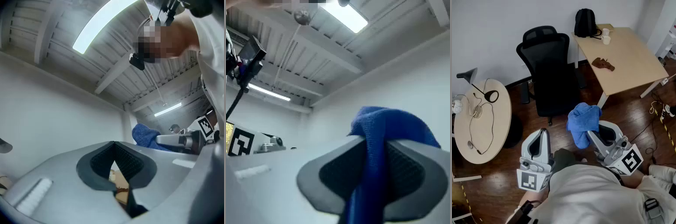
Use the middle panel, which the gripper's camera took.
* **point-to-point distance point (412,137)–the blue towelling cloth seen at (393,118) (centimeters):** 3
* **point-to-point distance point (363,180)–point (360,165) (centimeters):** 2
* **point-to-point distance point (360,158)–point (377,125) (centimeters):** 3
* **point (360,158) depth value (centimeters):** 10
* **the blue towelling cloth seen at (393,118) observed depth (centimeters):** 10
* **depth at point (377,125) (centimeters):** 10
